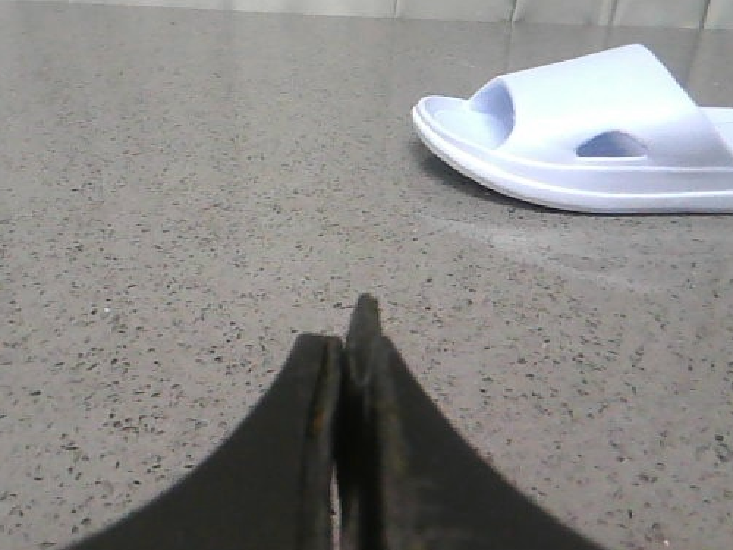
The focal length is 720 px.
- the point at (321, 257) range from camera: 296 mm.
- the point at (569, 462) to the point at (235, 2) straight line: 615 mm.
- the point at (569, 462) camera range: 207 mm.
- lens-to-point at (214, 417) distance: 213 mm.
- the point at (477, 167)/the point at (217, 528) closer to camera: The point at (217, 528).
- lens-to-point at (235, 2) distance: 696 mm.
